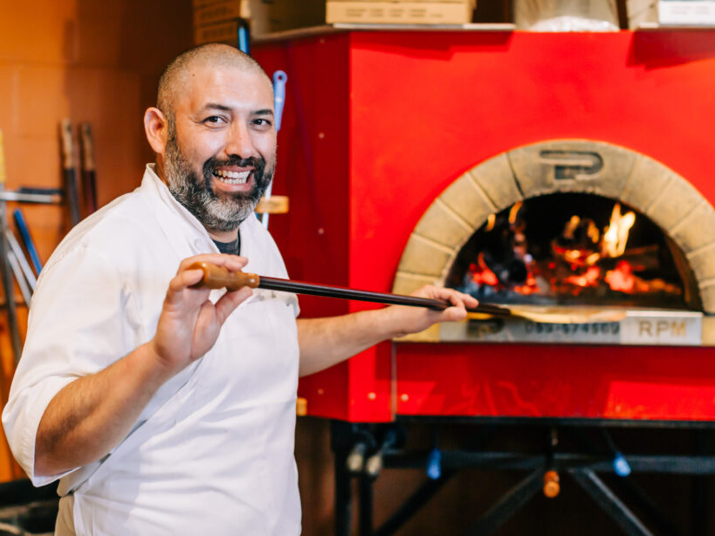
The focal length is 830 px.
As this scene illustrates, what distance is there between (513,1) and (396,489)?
207 cm

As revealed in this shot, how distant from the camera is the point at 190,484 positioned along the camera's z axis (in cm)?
155

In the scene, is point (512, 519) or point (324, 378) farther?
point (512, 519)

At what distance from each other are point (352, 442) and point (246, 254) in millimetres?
1049

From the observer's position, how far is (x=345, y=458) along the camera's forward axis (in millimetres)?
2681

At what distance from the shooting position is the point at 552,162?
2.44 metres

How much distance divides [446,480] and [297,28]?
174 centimetres

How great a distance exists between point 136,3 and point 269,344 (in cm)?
218

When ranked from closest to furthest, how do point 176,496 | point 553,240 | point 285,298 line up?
1. point 176,496
2. point 285,298
3. point 553,240

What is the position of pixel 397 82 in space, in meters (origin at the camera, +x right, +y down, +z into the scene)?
(0.12, -0.56, 2.52)

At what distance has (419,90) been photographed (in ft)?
8.28

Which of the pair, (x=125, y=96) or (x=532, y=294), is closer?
(x=532, y=294)

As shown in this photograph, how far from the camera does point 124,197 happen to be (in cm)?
163

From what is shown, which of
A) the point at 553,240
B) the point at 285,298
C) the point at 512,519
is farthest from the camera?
the point at 512,519

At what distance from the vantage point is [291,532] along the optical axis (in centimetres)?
175

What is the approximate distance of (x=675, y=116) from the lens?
8.04ft

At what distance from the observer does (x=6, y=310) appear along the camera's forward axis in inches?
122

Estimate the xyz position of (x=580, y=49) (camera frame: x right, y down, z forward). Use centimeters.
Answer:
(67, -66, 247)

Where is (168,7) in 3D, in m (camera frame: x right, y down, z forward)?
(-0.78, -1.08, 3.45)

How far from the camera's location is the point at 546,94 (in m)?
2.49

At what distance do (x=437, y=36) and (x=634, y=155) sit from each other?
2.26 ft

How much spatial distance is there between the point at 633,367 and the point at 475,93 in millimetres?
965

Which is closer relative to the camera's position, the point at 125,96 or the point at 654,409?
the point at 654,409
